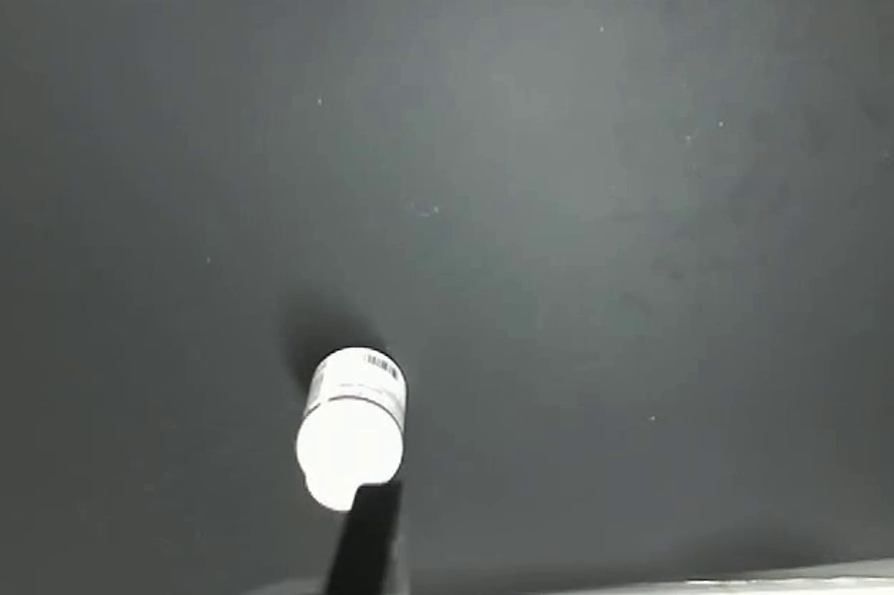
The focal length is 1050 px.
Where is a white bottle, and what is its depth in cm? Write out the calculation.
Position in the image: (349, 442)
Opposite edges: (300, 425), (402, 433)
Apparent size = √((402 - 300)² + (433 - 425)²) = 102 px
Real size ≈ 5.3 cm
Distance = focal length × real size / apparent size = 1050 × 5.3 / 102 = 54.6 cm
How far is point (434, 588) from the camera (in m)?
0.709
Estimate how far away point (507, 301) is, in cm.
60.7
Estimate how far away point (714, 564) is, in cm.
71.0
